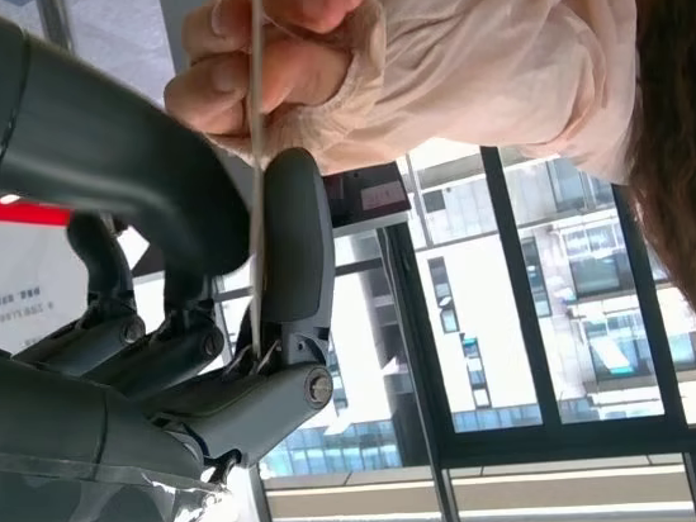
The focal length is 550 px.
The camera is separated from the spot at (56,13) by 130.8 centimeters.
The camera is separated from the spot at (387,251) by 345.5 centimeters.
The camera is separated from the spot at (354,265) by 356.8 centimeters.
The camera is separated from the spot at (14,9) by 173.6 centimeters.
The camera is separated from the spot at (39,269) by 297.3 centimeters.
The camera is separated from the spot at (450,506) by 337.2 centimeters.
